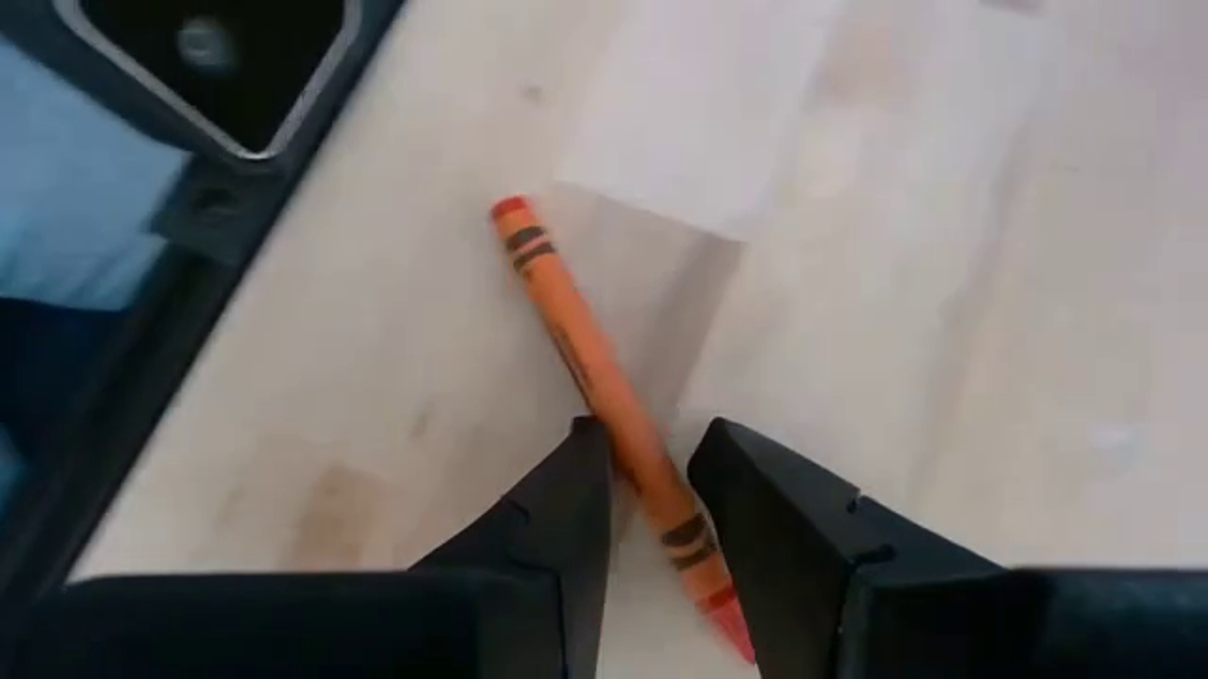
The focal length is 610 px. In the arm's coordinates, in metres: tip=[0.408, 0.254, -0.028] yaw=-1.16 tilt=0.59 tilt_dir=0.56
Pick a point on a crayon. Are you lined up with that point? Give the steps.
Crayon: at (676, 519)
Going straight down, the gripper lands at: (676, 442)
Gap right in the image ≈ 0.000 m
Gap up in the image ≈ -0.012 m
Image right, in the arm's axes = (cos(yaw), sin(yaw)) = (cos(-1.16), sin(-1.16)) = (0.399, -0.917)
Image up, in the arm's axes = (-sin(yaw), cos(yaw)) = (0.917, 0.399)
Move = gap right · image right + gap up · image up = 0.000 · (0.399, -0.917) + (-0.012) · (0.917, 0.399) = (-0.011, -0.005) m
New position = tip + move = (0.408, 0.254) + (-0.011, -0.005) = (0.397, 0.249) m
Length of the move = √((-0.011)² + (-0.005)²) = 0.012 m
Lined up (within 0.02 m)? 0.012 < 0.02, so yes
